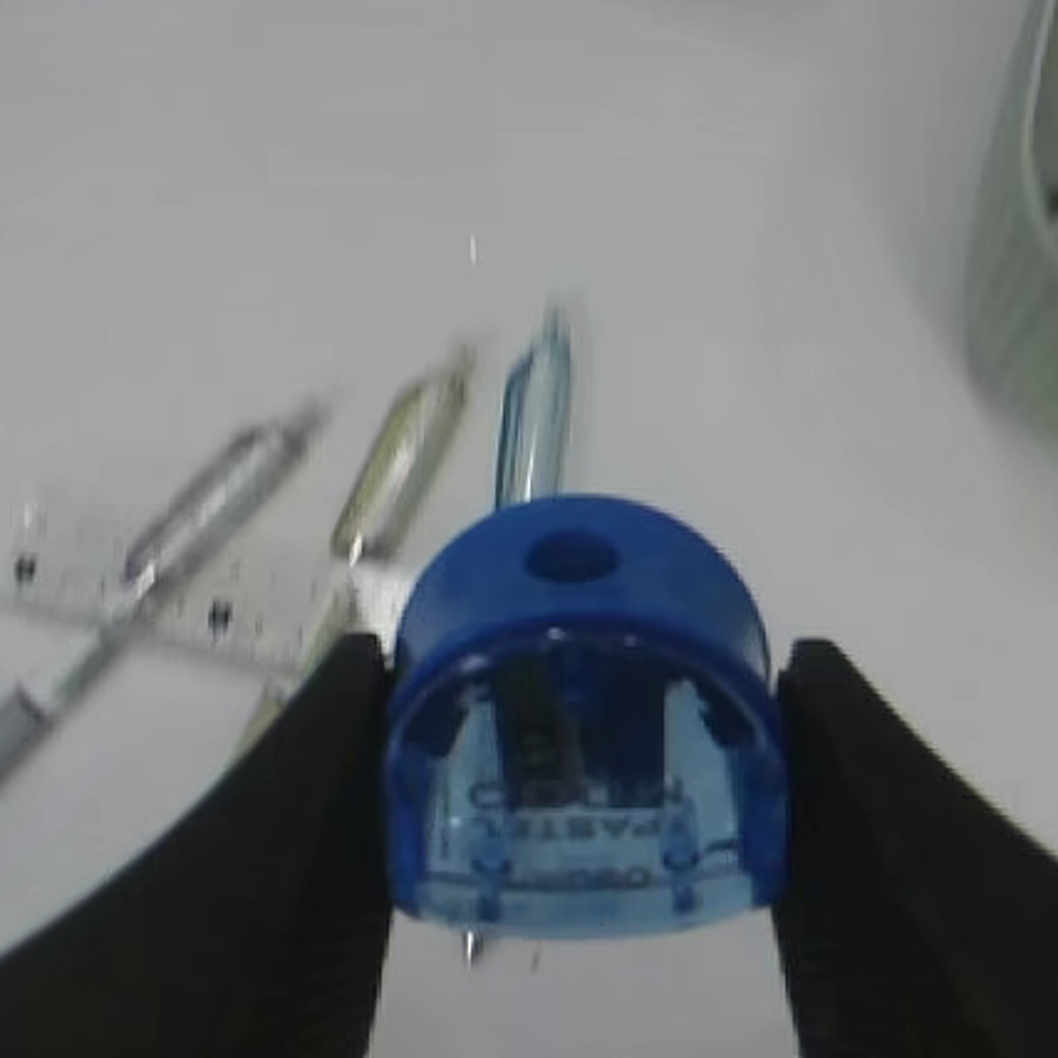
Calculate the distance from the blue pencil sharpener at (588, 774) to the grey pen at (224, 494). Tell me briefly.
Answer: Straight line: 22.7 cm.
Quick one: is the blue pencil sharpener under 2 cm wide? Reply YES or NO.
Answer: NO
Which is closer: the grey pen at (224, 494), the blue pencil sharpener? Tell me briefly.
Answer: The blue pencil sharpener is the nearer one.
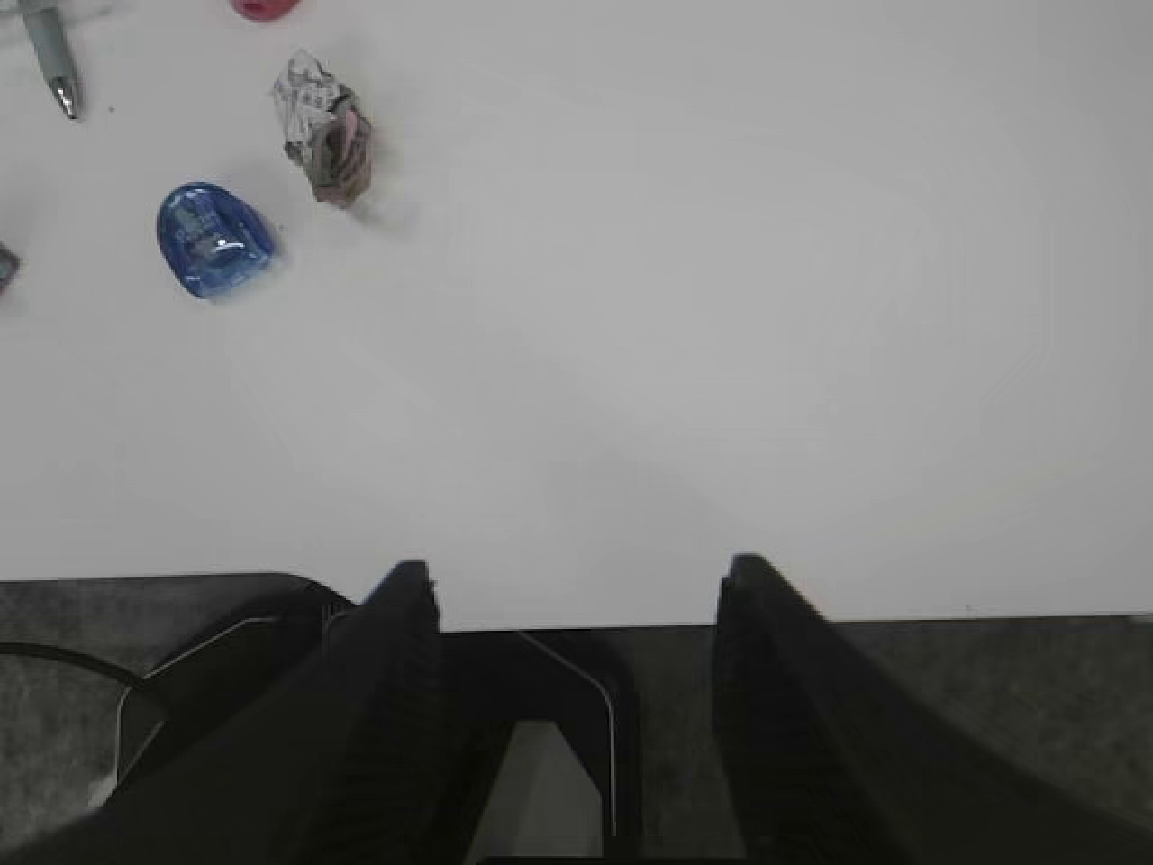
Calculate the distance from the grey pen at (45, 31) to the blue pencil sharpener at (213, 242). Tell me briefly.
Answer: Straight line: 12.1 cm.
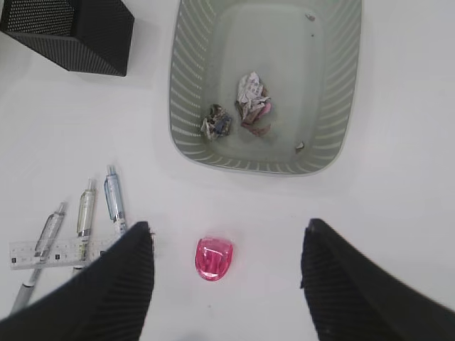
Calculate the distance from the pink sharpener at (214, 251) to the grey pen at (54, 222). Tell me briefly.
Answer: Straight line: 18.1 cm.
